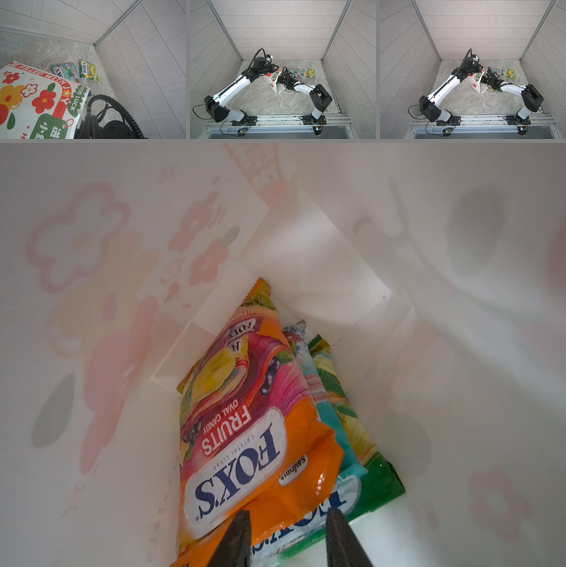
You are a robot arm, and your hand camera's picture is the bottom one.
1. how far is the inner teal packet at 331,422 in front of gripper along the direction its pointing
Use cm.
The inner teal packet at 331,422: 6.4 cm.
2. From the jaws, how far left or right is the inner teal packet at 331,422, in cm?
It comes to 2.9 cm right.
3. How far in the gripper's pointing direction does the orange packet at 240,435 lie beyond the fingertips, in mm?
Something like 78 mm.
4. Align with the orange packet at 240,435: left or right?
My answer: left.
